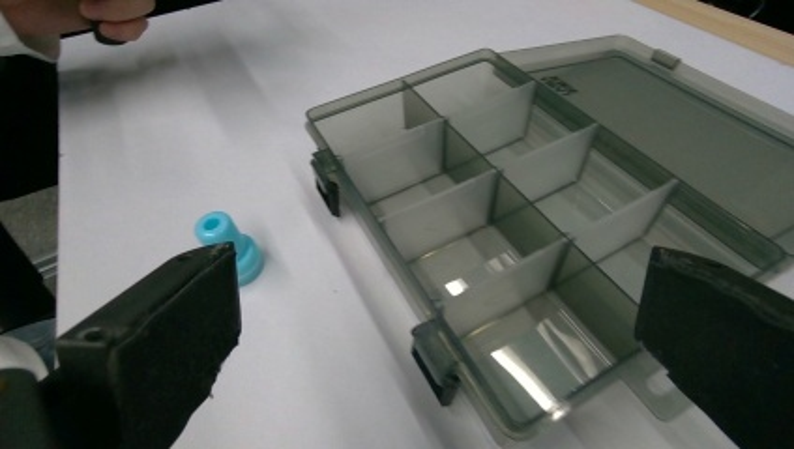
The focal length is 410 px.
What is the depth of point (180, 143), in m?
0.296
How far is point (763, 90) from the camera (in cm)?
28.6
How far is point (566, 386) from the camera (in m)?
0.168
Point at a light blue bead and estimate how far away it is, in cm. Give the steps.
Pixel: (216, 229)
Edge pixels: (204, 217), (257, 275)
Size in the image = sqrt((257 - 204)**2 + (275 - 217)**2) = 79 px
True size ~ 4.0 cm
Depth = focal length * true size / size in the image = 410 * 4.0 / 79 = 20.8 cm
